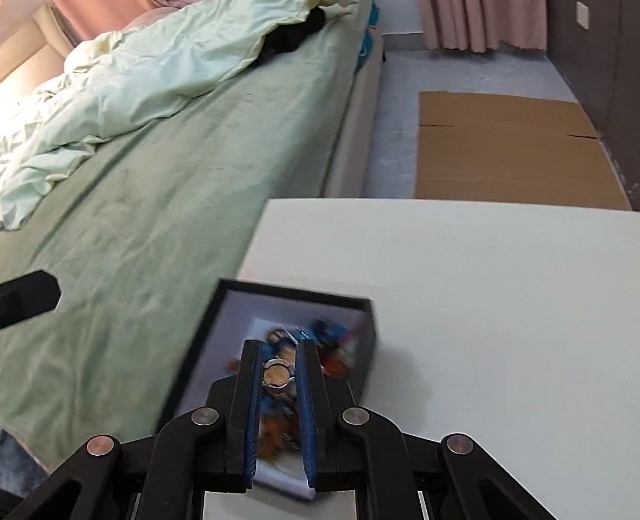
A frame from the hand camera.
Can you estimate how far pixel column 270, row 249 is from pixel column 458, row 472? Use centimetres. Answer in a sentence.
The actual distance between pixel column 458, row 472 and pixel column 270, row 249 is close to 26.4 centimeters.
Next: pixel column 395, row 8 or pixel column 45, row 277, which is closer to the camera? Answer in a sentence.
Of pixel column 395, row 8 and pixel column 45, row 277, the lower depth value goes to pixel column 45, row 277.
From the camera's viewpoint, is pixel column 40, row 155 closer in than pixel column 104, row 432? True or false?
False
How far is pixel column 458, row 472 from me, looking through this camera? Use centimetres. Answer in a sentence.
The camera sees pixel column 458, row 472 at a depth of 5.9 centimeters.
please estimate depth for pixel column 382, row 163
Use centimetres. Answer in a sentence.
The z-distance from the camera to pixel column 382, row 163 is 100.5 centimeters.
